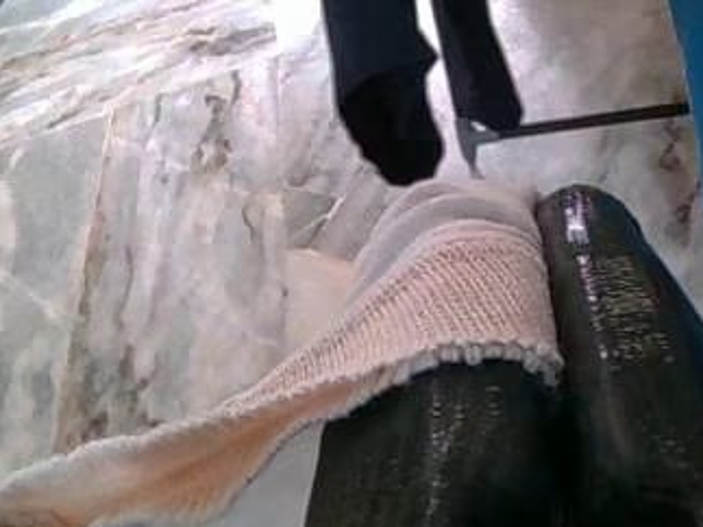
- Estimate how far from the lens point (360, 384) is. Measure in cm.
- 6.5 cm
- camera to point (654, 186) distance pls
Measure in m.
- 1.097 m
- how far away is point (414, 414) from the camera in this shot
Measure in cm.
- 6.2 cm
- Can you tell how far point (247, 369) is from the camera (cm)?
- 114.0 cm
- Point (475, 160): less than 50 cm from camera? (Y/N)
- N
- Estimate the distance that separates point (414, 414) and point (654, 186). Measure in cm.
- 111.1 cm
